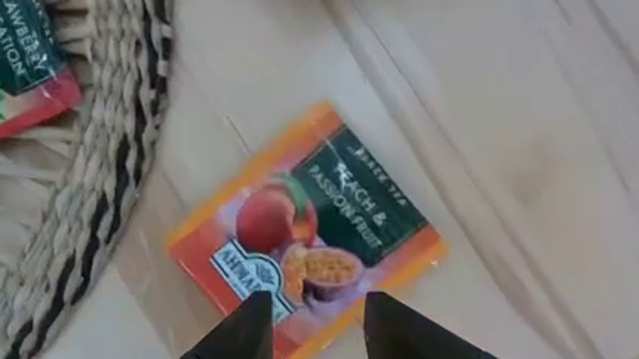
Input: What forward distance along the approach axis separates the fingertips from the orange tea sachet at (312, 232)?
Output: 0.057 m
